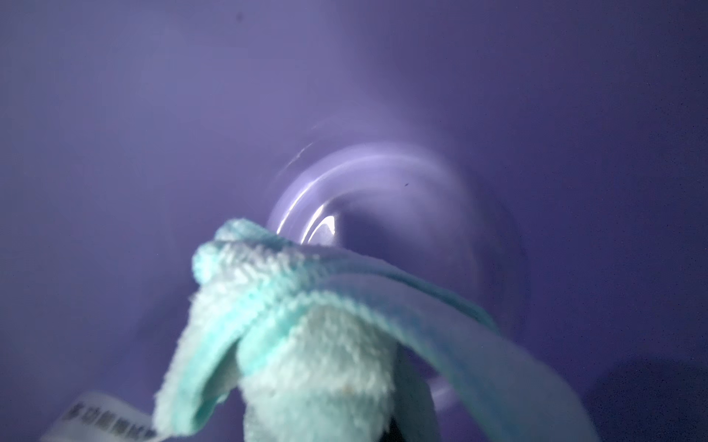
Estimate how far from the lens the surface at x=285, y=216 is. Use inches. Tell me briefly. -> Somewhere near 6.9 inches.
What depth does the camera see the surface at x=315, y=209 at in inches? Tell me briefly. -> Looks like 6.9 inches.
